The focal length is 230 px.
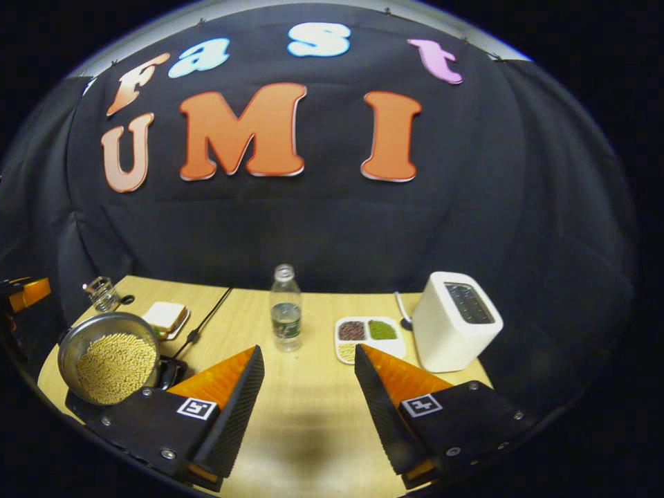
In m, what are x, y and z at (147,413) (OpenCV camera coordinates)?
(-0.060, 0.062, 0.035)

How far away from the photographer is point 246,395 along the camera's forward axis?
0.077 meters

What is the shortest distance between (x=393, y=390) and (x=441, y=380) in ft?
0.087

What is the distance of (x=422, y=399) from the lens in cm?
6.1

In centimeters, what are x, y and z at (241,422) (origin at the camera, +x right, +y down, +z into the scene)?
(-3.5, 8.3, 6.2)

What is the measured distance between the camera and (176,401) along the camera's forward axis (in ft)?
0.159

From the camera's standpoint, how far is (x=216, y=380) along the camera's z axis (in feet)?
0.250

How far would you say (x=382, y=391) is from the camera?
0.076m

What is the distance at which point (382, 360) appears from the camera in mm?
104

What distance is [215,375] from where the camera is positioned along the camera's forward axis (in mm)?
80

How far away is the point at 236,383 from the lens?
77 mm

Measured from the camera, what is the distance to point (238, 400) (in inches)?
2.58

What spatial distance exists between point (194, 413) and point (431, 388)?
95 mm

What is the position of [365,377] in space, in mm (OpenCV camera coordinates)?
(20, 76, 102)
